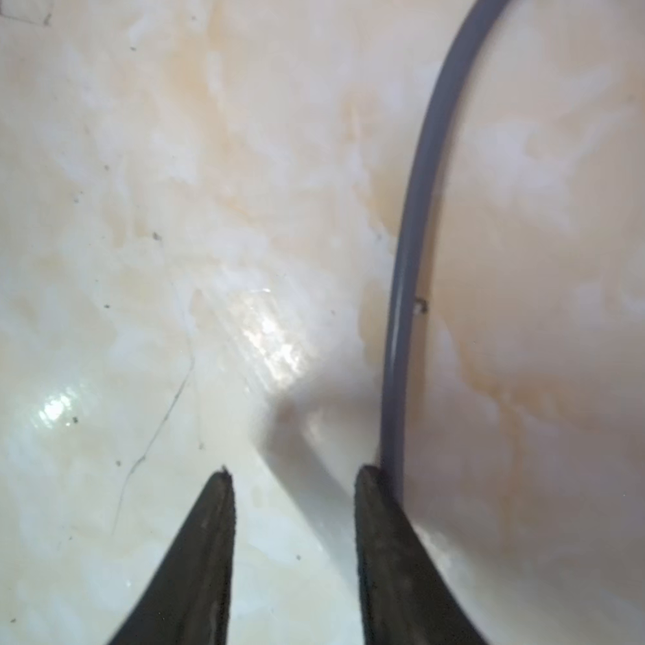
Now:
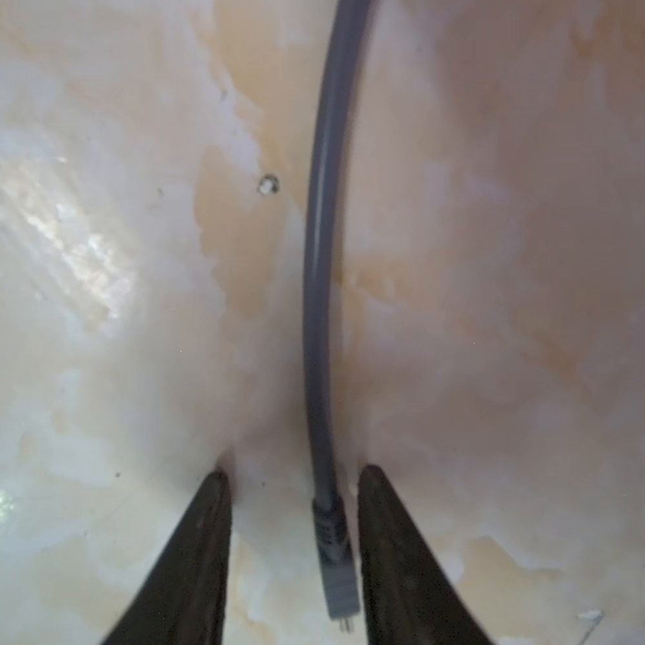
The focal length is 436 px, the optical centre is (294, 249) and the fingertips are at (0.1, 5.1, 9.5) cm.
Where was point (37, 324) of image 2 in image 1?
[245, 412]
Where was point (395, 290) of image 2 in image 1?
[555, 410]
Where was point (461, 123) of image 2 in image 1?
[604, 245]
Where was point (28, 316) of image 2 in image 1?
[240, 404]
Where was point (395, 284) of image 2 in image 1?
[556, 404]
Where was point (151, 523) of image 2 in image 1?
[323, 614]
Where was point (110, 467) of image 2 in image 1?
[293, 548]
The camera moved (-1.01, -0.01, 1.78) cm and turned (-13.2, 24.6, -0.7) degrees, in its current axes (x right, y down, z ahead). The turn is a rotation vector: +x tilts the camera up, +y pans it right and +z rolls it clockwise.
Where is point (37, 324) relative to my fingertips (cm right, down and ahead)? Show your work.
In image 1: (245, 412)
Lens distortion: small
With the camera's turn undone = (245, 412) rotated by (13.2, -24.6, 0.7) degrees = (40, 317)
Parallax in y = 317 − 324 = -7 px, too small to triangulate
Estimated depth ≈ 8.0 cm
Right of the camera = (x − centre x) × depth / focal length = (37 − 294) × 8.0 / 436 = -4.7 cm
Down from the camera = (y − centre y) × depth / focal length = (324 − 249) × 8.0 / 436 = 1.4 cm
Offset = (right, down, depth) − fingertips = (-4.7, 1.4, 8.0) − (0.1, 5.1, 9.5) = (-4.8, -3.7, -1.5) cm
Between the fingers? no
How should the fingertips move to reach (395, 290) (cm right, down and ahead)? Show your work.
In image 1: (555, 410)
Lens distortion: small
With the camera's turn undone = (555, 410) rotated by (13.2, -24.6, 0.7) degrees = (334, 290)
Parallax in x = 334 − 395 = -61 px
Pixels from centre = 334 − 294 = 40 px
Depth = (focal length × move right − pixels from centre × move ahead) / parallax = (436 × (-1.01) − 40 × 1.78) / (-61) = (-440.36 − 71.2) / (-61) = -511.56 / (-61) = 8.4 cm
Right of the camera = (x − centre x) × depth / focal length = (395 − 294) × 8.4 / 436 = 1.9 cm
Down from the camera = (y − centre y) × depth / focal length = (290 − 249) × 8.4 / 436 = 0.8 cm
Offset = (right, down, depth) − fingertips = (1.9, 0.8, 8.4) − (0.1, 5.1, 9.5) = (1.8, -4.3, -1.1) cm
Between the fingers? no
